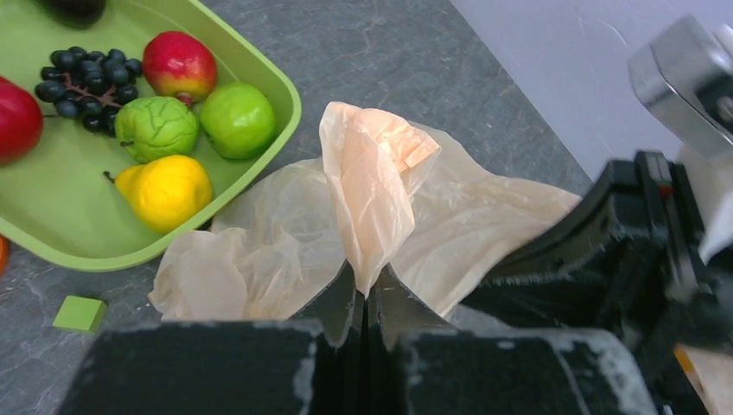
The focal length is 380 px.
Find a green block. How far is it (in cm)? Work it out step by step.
Pixel: (79, 313)
Edge pixels: (76, 331), (83, 296)
Apparent span = √((83 - 76)² + (331 - 296)²) = 36 px
Real span ≈ 2.7 cm
Depth = focal length × real span / apparent span = 380 × 2.7 / 36 = 28.5 cm
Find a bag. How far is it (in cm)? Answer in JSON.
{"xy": [373, 182], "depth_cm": 10.8}
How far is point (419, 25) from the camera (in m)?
0.69
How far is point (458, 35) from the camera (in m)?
0.73
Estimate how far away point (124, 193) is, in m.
0.34
